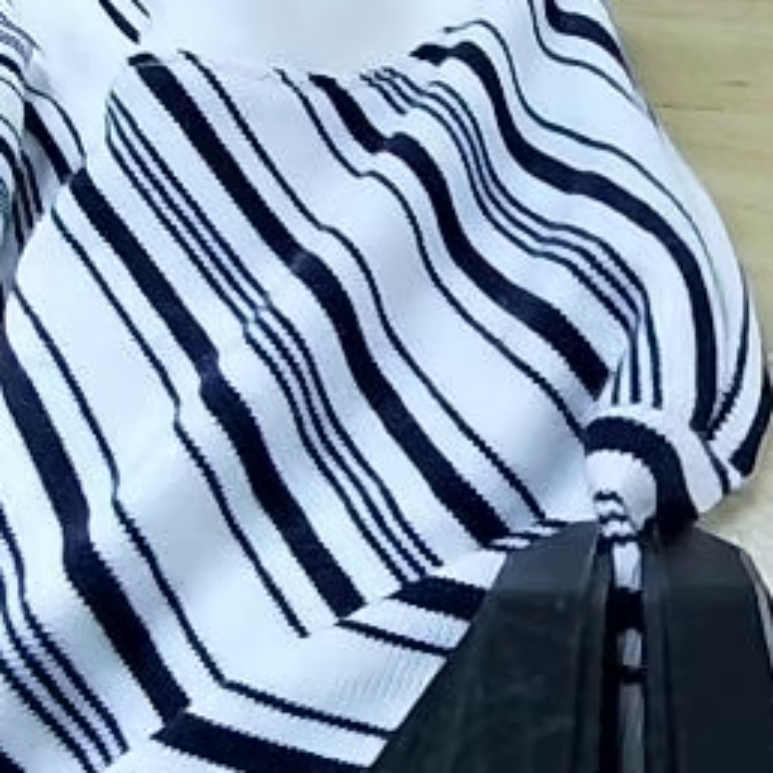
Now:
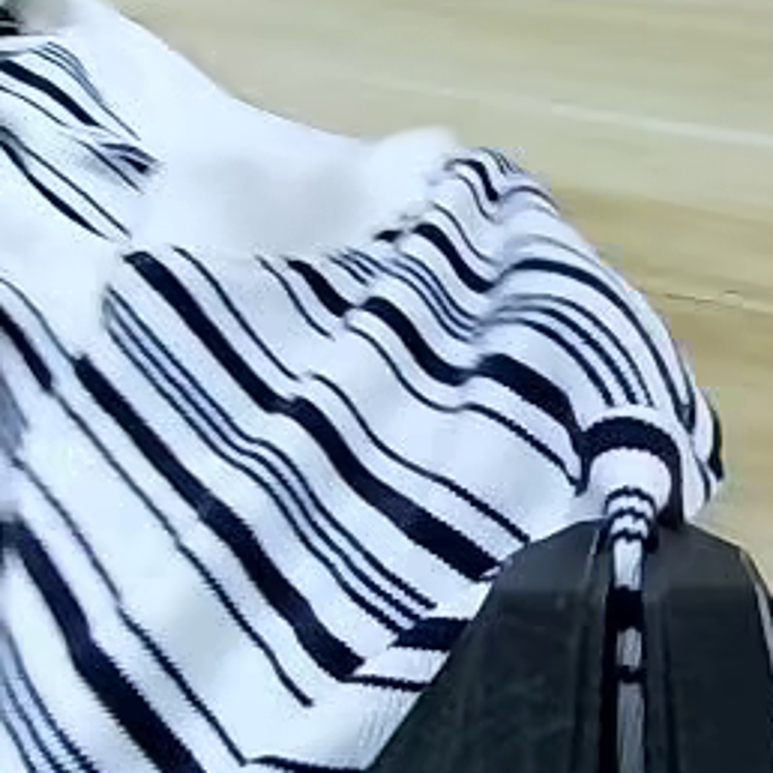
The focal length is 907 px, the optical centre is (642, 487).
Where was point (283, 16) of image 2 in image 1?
out of view
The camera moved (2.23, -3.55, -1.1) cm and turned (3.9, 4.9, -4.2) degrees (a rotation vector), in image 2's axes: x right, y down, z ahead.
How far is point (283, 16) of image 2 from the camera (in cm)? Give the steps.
Same point in image 1: out of view, so can't triangulate
Depth by eye ≈ 23.6 cm
